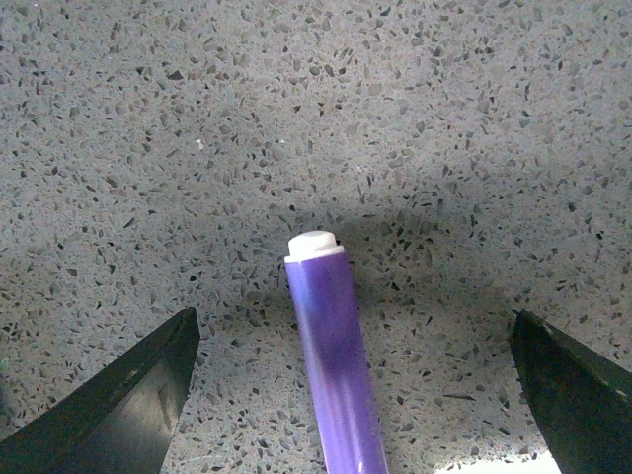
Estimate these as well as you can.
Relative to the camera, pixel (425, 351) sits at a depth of 0.103 meters.
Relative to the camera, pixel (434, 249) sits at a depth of 0.103 meters.
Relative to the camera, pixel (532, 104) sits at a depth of 0.102 meters.
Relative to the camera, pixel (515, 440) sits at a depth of 0.101 meters.
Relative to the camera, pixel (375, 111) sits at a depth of 0.104 meters.
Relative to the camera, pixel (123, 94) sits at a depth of 0.107 meters.
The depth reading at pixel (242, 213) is 0.106 meters.
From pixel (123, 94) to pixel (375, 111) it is 0.069 meters.
